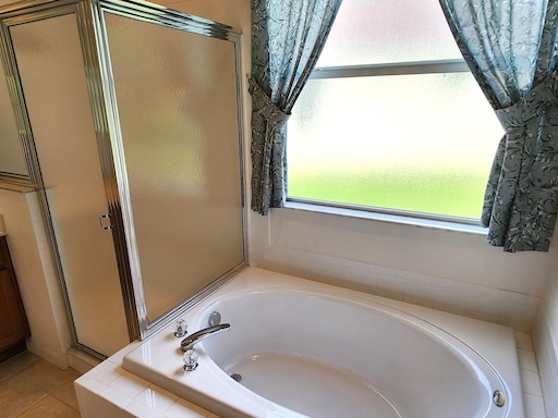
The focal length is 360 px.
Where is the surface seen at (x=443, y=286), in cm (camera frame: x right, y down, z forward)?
(80, 38, 174)

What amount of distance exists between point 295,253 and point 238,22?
127 cm

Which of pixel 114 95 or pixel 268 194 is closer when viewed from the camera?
pixel 114 95

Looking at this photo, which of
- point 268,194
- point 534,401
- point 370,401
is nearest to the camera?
point 534,401

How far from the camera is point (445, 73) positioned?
1576mm

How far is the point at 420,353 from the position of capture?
5.31 feet

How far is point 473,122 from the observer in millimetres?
1574

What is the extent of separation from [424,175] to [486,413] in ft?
3.28

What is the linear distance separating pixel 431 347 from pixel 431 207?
0.65 m

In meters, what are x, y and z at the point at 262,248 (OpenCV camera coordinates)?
(-0.11, 0.25, 2.19)

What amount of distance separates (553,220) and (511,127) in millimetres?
404

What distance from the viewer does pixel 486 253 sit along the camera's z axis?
162 cm

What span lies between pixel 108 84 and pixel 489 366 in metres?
1.78

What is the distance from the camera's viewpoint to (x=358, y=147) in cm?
183

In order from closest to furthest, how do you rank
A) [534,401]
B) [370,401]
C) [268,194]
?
[534,401], [370,401], [268,194]

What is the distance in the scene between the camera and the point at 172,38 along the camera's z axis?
1516 millimetres

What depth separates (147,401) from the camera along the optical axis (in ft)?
4.05

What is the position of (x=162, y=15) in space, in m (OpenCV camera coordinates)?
(-0.47, -0.77, 1.45)

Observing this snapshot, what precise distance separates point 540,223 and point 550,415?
0.70 meters

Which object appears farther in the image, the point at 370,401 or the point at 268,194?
the point at 268,194

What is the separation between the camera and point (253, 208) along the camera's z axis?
2077mm

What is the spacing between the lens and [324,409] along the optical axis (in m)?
1.61

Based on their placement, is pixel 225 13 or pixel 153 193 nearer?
pixel 153 193
